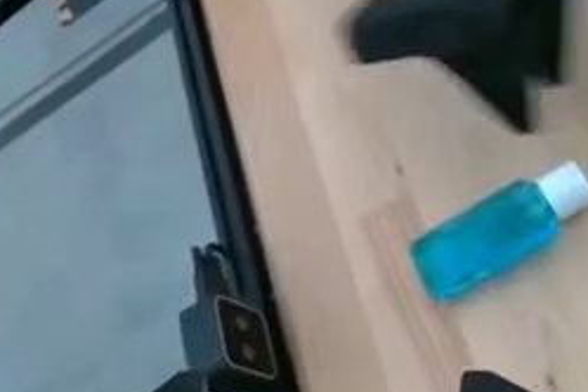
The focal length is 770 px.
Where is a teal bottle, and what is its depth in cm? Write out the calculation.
Location: (499, 232)
Opposite edges: (485, 196), (524, 264)
Apparent size = sqrt((524 - 485)^2 + (264 - 196)^2) = 78 px
Physical size: about 3.9 cm
Depth = focal length * physical size / apparent size = 770 * 3.9 / 78 = 38.5 cm
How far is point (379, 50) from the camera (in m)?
0.287
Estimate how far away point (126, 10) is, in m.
2.046
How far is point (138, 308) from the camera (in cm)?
168.0
